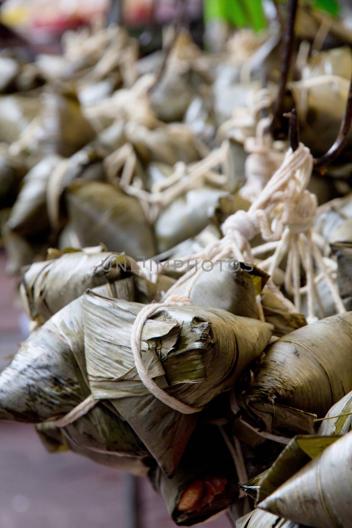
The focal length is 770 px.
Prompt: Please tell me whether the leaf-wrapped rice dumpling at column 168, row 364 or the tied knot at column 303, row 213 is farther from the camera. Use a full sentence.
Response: Checking the leaf-wrapped rice dumpling at column 168, row 364 against the tied knot at column 303, row 213, the farther from the camera turns out to be the tied knot.

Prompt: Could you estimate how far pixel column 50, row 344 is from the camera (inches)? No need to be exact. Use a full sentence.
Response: Along the camera's viewing axis, pixel column 50, row 344 is 14 in out.

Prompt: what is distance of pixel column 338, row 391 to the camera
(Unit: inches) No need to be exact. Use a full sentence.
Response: Pixel column 338, row 391 appears at a camera distance of 13 in.

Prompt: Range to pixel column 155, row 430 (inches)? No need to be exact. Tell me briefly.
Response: The depth at pixel column 155, row 430 is 13 in.

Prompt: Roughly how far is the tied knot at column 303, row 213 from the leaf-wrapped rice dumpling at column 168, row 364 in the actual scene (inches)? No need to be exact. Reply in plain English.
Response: Straight-line distance, the tied knot at column 303, row 213 to the leaf-wrapped rice dumpling at column 168, row 364: 5 in.

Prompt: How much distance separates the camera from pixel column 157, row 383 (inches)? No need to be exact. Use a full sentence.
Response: From the lens, pixel column 157, row 383 is about 13 in away.

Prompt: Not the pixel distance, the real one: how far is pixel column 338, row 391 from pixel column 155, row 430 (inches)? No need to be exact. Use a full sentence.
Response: A straight line from pixel column 338, row 391 to pixel column 155, row 430 would be 3 in long.

